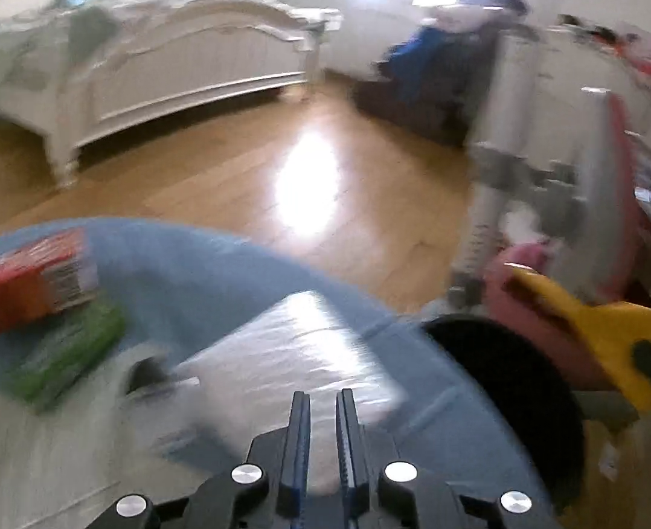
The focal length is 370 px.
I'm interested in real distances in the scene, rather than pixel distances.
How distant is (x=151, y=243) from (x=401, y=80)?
2484mm

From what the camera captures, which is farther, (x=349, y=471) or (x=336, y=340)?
(x=336, y=340)

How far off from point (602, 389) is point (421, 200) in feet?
4.364

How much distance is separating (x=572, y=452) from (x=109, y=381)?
47.8 centimetres

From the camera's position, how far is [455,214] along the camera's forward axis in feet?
5.490

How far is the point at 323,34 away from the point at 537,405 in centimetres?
255.4

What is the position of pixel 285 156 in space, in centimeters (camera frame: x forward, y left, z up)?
(169.5, 18.5, 50.9)

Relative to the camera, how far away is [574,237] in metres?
0.499

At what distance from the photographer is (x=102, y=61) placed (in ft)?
3.303

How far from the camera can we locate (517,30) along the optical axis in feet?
1.621

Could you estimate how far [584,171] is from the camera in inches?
18.83

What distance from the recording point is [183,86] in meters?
1.507

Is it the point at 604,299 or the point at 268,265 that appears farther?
the point at 604,299

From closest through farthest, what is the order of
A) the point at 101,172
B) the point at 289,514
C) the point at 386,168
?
the point at 289,514 → the point at 101,172 → the point at 386,168

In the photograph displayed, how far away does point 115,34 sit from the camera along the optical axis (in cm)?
97.3

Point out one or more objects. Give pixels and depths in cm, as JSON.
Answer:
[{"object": "green packet", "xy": [67, 355], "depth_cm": 15.9}, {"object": "black bin", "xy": [511, 379], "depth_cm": 44.6}, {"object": "red box", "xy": [28, 282], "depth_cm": 15.6}, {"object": "white bag", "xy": [293, 355], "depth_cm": 18.6}, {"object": "yellow wrapper", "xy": [613, 337], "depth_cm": 18.5}]

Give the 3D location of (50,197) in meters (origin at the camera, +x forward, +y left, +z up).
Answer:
(1.118, 1.034, 0.292)

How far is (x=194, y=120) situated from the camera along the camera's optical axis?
1829mm
